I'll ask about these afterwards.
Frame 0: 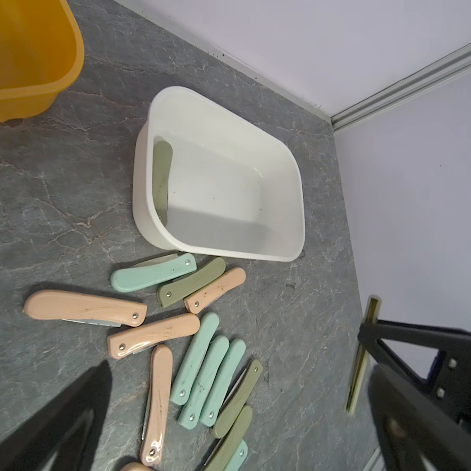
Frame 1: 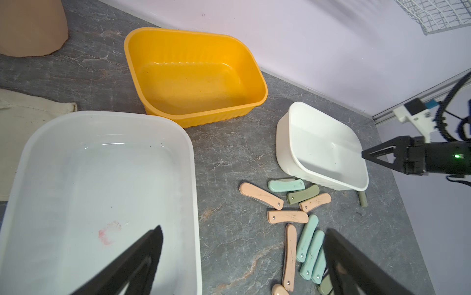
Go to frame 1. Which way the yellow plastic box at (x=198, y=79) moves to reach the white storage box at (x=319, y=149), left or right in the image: right.
